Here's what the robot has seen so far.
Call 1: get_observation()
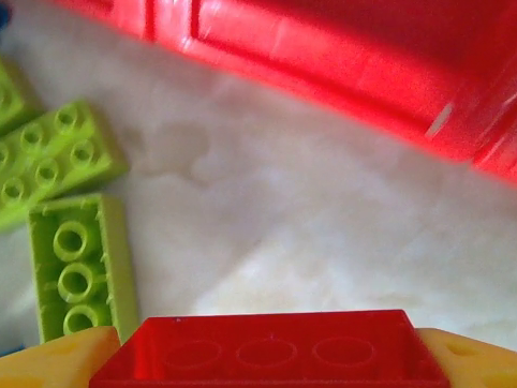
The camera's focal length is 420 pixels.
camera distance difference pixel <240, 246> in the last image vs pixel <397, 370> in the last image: 9.4 centimetres
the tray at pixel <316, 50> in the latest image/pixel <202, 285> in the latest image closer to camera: the tray at pixel <316, 50> in the latest image
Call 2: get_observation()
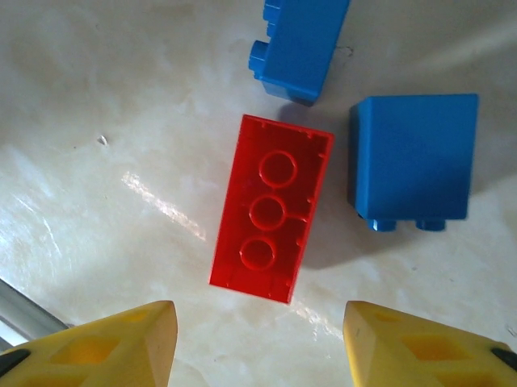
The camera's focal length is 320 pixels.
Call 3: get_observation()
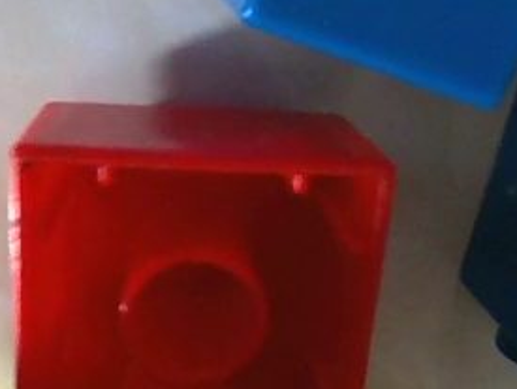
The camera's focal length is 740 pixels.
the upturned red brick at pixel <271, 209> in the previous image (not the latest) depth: 11.1 centimetres
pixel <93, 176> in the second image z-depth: 13.8 centimetres
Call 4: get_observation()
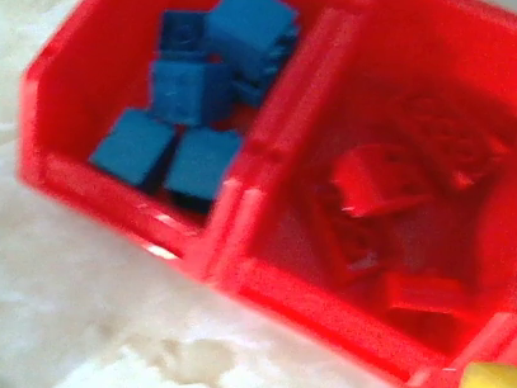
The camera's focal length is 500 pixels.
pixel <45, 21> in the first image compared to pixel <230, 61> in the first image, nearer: pixel <230, 61> in the first image
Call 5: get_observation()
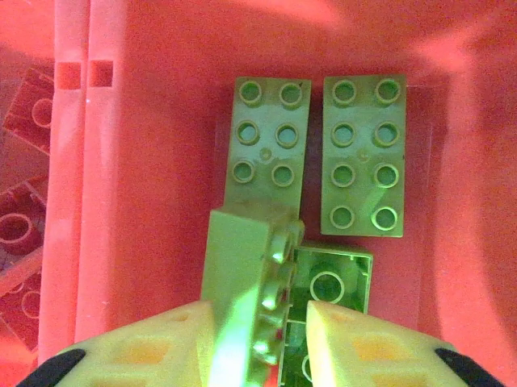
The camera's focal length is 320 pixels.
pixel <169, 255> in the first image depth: 17.9 centimetres
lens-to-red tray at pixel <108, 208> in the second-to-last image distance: 25.3 centimetres
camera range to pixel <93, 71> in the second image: 13.0 centimetres
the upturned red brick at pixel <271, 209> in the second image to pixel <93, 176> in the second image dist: 8.2 centimetres
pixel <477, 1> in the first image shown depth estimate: 17.2 centimetres
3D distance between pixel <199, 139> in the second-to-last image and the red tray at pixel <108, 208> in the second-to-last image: 6.1 centimetres
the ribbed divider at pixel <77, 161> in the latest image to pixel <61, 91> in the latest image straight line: 1.9 centimetres
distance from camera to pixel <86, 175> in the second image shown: 13.8 centimetres
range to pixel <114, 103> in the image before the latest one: 30.0 centimetres
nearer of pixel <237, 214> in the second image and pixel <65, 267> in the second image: pixel <237, 214> in the second image
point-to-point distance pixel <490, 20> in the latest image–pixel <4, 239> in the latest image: 18.5 centimetres
